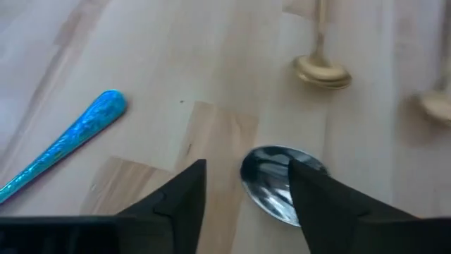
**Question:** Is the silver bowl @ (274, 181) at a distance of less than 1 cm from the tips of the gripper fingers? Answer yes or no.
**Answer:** no

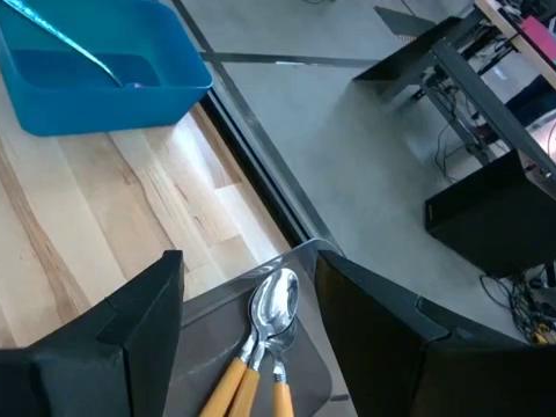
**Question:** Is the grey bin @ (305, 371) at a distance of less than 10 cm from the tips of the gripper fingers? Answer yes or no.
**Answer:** no

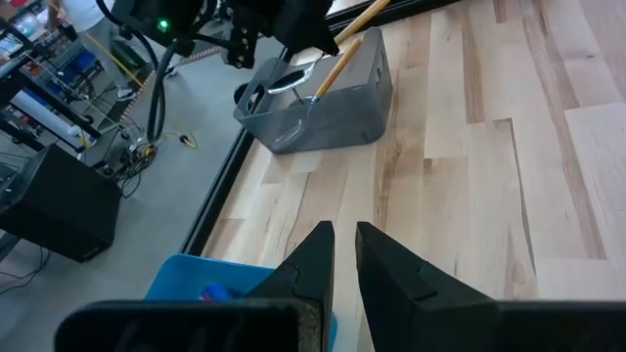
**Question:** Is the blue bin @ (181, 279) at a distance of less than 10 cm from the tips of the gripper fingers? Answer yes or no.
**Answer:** no

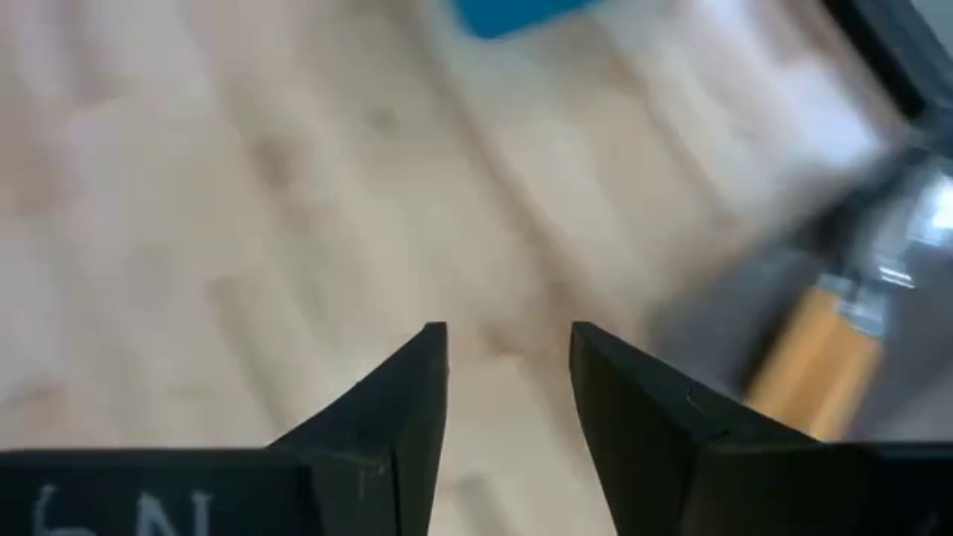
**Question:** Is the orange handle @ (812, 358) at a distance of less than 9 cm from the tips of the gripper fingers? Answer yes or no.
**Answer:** no

